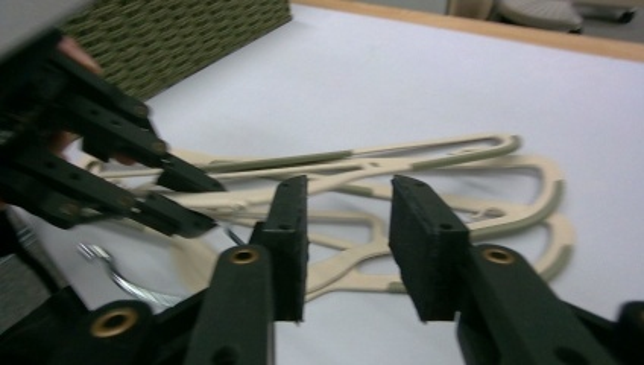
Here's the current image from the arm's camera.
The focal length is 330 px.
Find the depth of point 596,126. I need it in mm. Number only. 285
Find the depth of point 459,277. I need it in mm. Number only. 74
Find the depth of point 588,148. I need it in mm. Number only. 268
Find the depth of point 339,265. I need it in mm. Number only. 216
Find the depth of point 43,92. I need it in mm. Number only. 149
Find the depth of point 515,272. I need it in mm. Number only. 65
